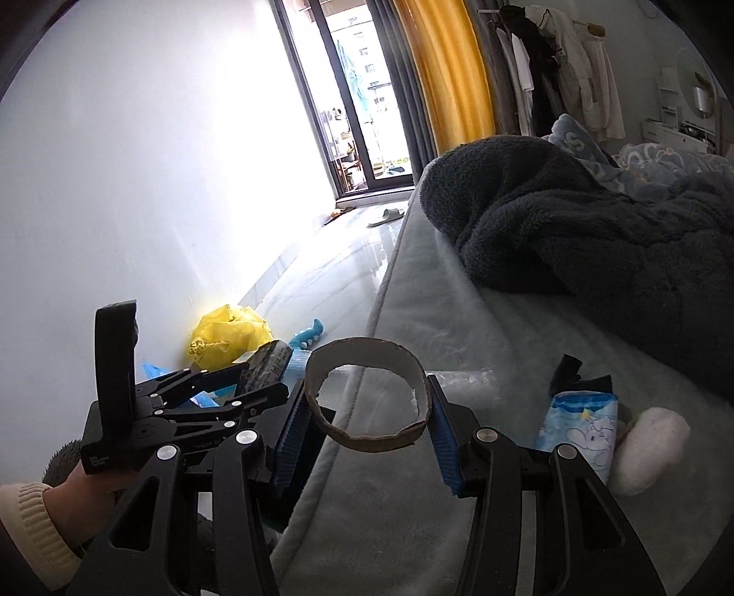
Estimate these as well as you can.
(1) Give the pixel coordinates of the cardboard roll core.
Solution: (367, 399)
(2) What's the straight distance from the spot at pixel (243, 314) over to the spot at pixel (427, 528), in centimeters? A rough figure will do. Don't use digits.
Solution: One hundred eleven centimetres
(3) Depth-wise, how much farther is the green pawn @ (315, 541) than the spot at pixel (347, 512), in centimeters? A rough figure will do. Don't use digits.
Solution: Not in frame
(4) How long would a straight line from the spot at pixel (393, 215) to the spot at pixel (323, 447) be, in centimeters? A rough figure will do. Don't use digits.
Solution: One hundred seventy-five centimetres
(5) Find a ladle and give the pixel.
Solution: Not found
